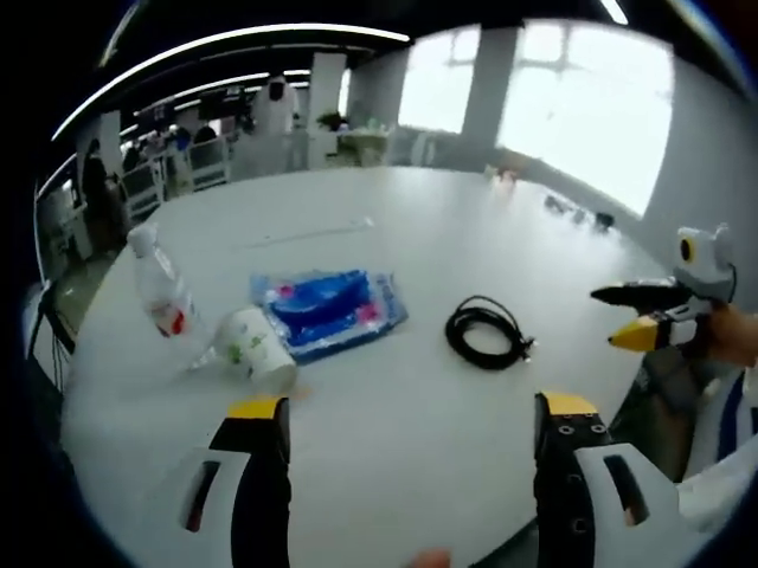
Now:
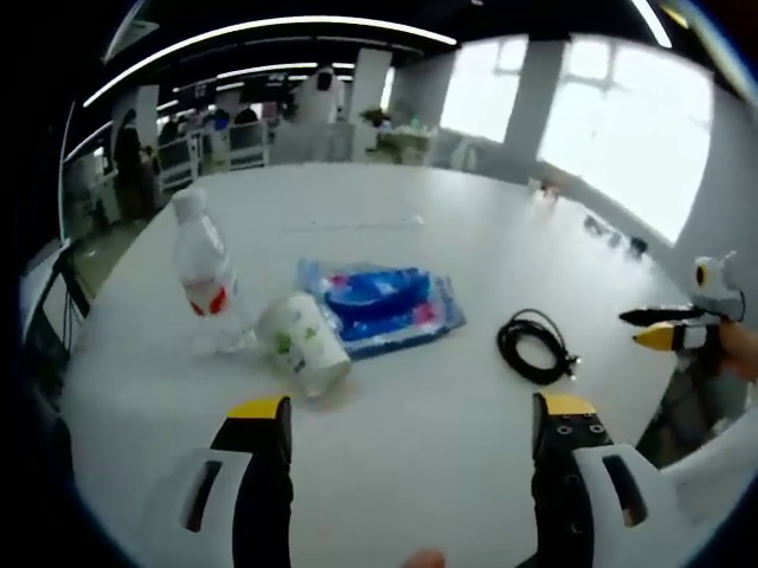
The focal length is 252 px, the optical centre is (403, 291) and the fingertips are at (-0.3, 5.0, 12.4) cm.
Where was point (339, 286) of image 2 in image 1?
[286, 295]
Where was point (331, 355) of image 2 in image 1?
[273, 361]
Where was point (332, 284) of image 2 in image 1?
[279, 294]
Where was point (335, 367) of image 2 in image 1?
[279, 371]
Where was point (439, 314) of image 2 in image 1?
[382, 311]
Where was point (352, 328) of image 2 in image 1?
[300, 334]
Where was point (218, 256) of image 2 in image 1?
[171, 282]
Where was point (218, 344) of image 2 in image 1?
[185, 362]
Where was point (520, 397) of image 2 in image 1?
[474, 386]
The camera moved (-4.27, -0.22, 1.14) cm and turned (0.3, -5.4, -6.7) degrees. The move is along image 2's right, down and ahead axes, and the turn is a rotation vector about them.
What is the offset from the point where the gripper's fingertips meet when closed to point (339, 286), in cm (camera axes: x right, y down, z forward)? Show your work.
Same point in image 1: (286, 295)
Lens distortion: too large to triangulate
Estimated depth: about 28.7 cm
Right of the camera: about -7.5 cm
Down from the camera: about -0.7 cm
From the fingertips = (right, down, depth) - fingertips = (-7.5, -0.7, 28.7) - (-0.3, 5.0, 12.4) = (-7.2, -5.7, 16.3) cm
Between the fingers? no
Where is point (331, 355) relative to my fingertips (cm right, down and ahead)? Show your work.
Same point in image 1: (273, 361)
Lens distortion: too large to triangulate
Estimated depth: about 19.9 cm
Right of the camera: about -6.0 cm
Down from the camera: about 5.3 cm
From the fingertips = (right, down, depth) - fingertips = (-6.0, 5.3, 19.9) - (-0.3, 5.0, 12.4) = (-5.7, 0.3, 7.5) cm
Between the fingers? no
